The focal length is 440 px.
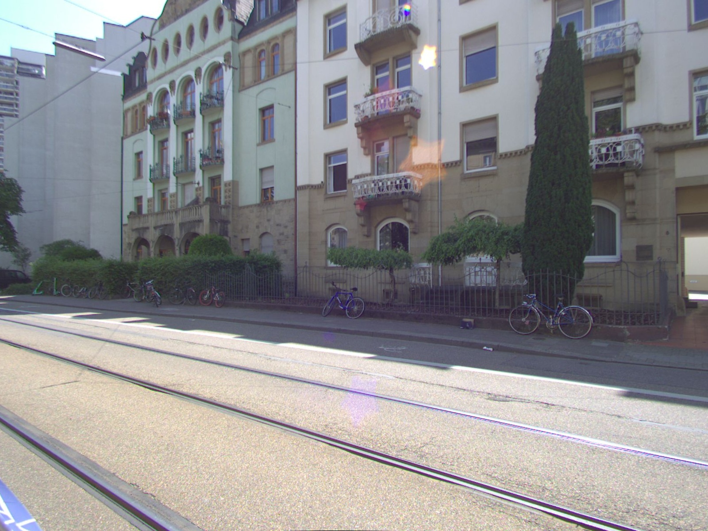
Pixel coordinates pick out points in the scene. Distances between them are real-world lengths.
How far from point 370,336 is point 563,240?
16.6 feet

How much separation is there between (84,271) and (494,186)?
907 inches

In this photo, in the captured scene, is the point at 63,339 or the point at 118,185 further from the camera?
the point at 118,185

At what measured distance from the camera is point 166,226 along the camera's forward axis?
2746 centimetres

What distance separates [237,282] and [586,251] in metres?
14.4

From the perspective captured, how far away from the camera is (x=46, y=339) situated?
9.79 metres

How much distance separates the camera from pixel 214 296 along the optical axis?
57.6 feet

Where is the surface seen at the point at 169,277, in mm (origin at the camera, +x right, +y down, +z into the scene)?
(-8481, 521, 19966)

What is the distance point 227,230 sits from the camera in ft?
85.4

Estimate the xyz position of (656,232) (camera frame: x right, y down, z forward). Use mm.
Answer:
(9280, -1005, 13888)

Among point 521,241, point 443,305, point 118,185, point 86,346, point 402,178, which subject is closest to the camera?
point 86,346

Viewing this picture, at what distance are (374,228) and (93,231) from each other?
103ft

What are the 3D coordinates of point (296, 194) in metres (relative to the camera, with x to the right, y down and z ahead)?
(-3.07, -3.64, 23.36)

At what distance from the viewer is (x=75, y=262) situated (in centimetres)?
2738

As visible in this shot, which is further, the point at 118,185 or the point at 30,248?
the point at 30,248

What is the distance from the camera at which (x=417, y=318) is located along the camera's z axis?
483 inches

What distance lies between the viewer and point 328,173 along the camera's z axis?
2274cm

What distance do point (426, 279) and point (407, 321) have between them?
3.44m

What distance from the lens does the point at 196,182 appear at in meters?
28.3

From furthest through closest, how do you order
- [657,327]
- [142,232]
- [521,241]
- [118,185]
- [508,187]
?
1. [118,185]
2. [142,232]
3. [508,187]
4. [521,241]
5. [657,327]

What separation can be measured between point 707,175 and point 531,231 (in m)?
6.56

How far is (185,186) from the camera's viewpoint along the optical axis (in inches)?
1171

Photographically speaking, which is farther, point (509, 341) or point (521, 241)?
point (521, 241)
